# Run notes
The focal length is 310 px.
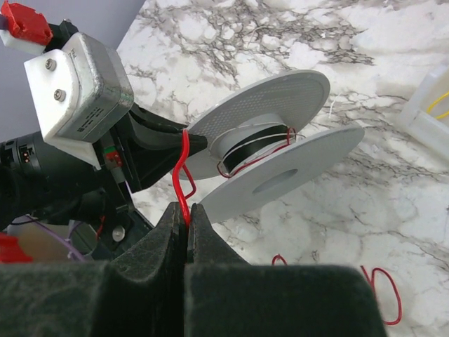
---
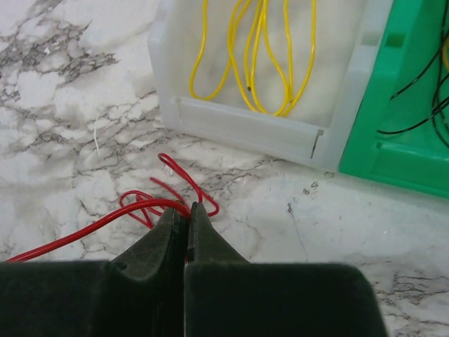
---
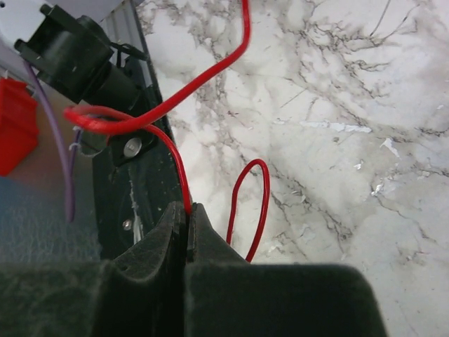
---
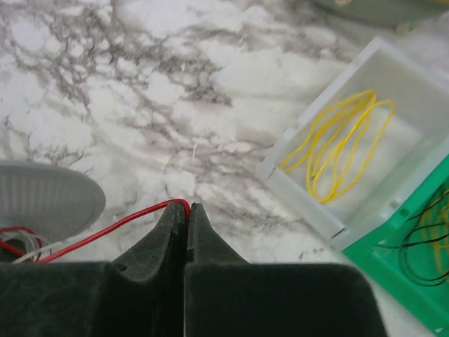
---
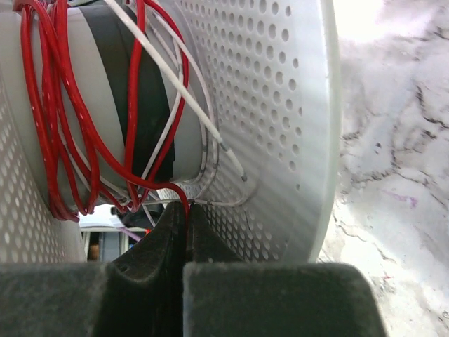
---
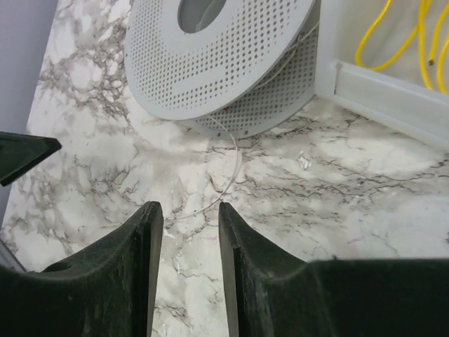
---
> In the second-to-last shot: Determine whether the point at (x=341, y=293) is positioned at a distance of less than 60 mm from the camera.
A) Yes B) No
A) Yes
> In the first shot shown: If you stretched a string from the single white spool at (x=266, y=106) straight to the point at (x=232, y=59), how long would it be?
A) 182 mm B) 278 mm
B) 278 mm
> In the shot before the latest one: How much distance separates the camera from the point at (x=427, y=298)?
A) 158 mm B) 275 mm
A) 158 mm
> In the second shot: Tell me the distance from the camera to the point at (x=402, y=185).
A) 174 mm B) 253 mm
A) 174 mm
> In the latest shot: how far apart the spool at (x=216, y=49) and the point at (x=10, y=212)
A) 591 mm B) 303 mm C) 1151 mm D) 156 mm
A) 591 mm
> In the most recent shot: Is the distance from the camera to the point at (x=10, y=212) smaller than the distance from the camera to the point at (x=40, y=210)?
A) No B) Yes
A) No
